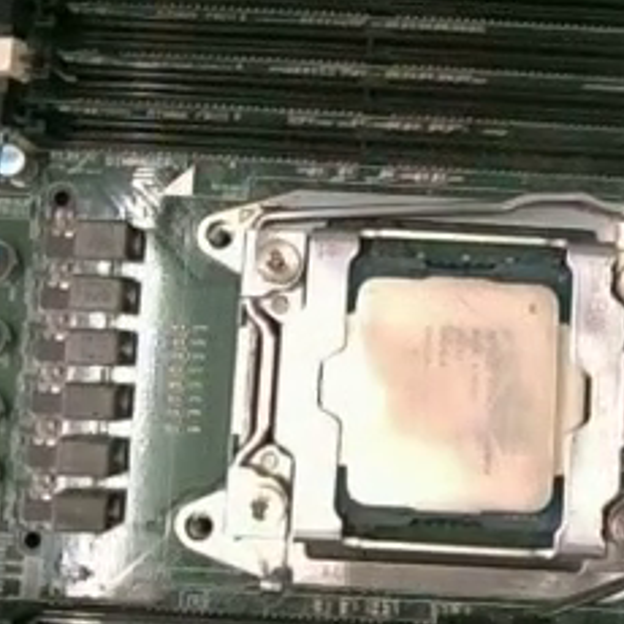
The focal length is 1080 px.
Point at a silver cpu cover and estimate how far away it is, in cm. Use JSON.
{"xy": [451, 413], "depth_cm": 20.0}
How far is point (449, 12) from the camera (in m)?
0.214
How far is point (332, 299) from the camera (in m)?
0.203
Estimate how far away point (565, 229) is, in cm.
20.9
